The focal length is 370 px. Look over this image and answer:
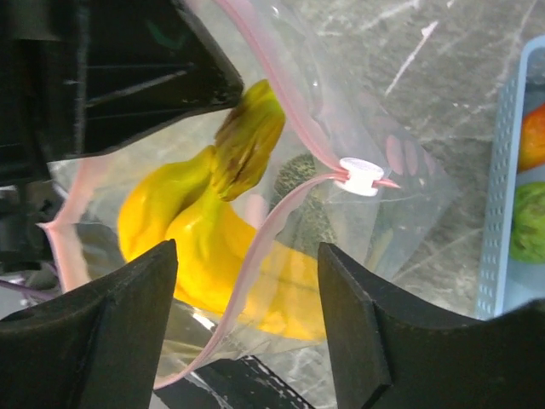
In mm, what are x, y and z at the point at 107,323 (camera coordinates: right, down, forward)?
(-36, 26, 79)

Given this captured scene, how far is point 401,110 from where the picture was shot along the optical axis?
1.369 ft

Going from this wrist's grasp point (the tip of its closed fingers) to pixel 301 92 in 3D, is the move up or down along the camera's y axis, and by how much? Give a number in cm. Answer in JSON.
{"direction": "up", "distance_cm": 5.7}

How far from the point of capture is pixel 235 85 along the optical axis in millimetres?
157

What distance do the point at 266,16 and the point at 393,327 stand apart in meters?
0.105

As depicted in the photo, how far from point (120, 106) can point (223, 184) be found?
53 millimetres

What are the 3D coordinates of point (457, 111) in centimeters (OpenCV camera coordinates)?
(20.1, -10.1, 40.4)

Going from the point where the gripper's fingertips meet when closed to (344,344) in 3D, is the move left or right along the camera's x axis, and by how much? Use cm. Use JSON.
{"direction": "right", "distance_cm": 2.9}

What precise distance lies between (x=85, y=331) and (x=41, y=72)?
0.066m

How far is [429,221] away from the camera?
401mm

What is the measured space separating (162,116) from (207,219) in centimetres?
5.5

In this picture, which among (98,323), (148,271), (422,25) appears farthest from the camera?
(422,25)

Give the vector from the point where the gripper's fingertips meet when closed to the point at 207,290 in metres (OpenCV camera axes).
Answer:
(-0.024, 0.027, 0.042)

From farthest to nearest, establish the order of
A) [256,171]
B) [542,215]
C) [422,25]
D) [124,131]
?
1. [422,25]
2. [542,215]
3. [256,171]
4. [124,131]

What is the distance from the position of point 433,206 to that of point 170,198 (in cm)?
31.1

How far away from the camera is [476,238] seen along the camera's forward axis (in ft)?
1.278

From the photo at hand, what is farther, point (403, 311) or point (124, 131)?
point (124, 131)

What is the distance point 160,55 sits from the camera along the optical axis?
0.123 meters

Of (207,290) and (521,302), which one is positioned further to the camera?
(521,302)

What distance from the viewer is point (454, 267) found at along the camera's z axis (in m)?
0.392

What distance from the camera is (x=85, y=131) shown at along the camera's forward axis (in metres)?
0.120

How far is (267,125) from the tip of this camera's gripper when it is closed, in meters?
0.052

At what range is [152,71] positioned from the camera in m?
0.125

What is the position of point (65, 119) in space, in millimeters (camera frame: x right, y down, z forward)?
(-59, -24, 103)

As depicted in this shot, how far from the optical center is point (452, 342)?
0.045 meters

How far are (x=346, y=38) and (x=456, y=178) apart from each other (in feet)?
0.672

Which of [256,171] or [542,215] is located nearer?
[256,171]
